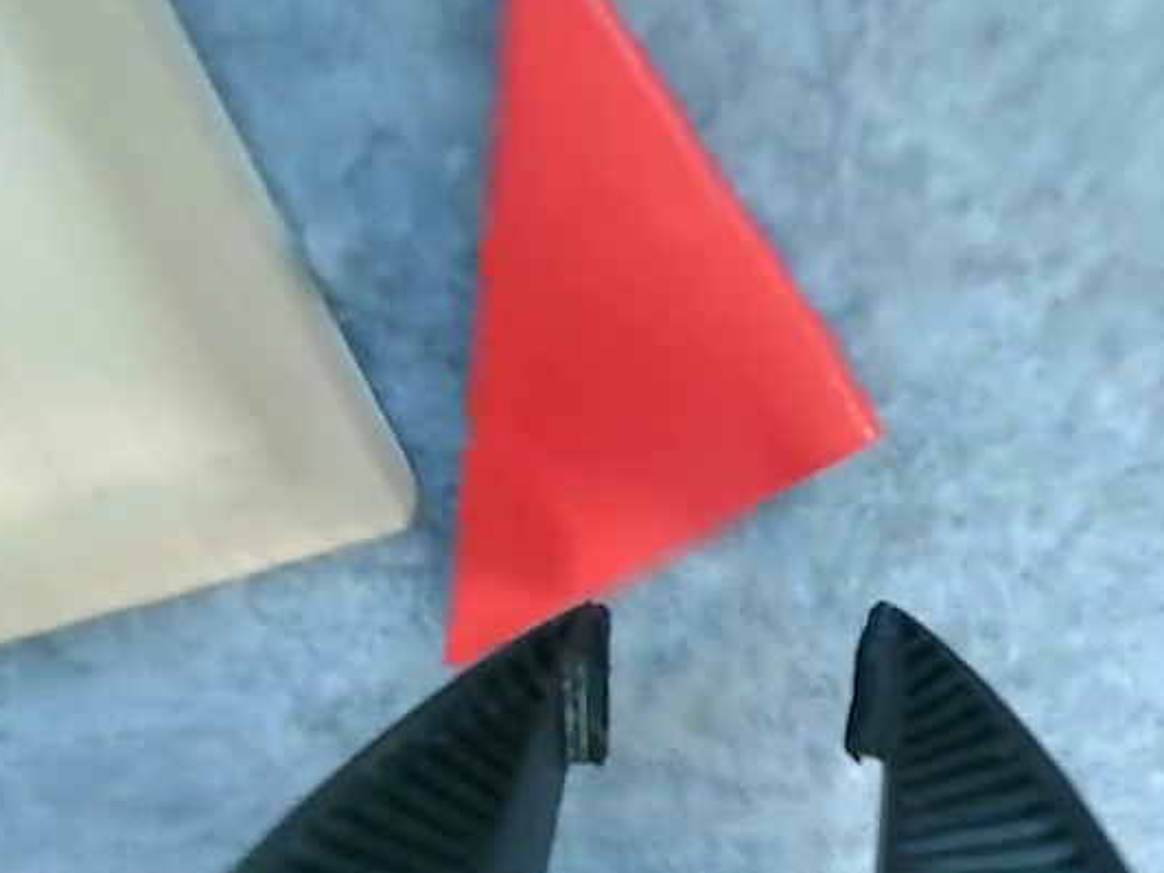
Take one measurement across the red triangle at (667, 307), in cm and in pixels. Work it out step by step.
Actual size ≈ 4.0 cm
Opposite edges: (481, 291), (817, 321)
Apparent size = √((817 − 481)² + (321 − 291)²) = 337 px
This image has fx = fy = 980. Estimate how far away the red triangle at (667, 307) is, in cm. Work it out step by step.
Distance from the camera = focal length × actual size / apparent size = 980 × 4.0 / 337 = 11.6 cm
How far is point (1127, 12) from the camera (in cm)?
10.4
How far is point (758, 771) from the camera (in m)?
0.158
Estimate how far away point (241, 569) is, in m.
0.129
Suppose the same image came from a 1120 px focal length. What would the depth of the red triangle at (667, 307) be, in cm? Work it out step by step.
Distance from the camera = focal length × actual size / apparent size = 1120 × 4.0 / 337 = 13.3 cm
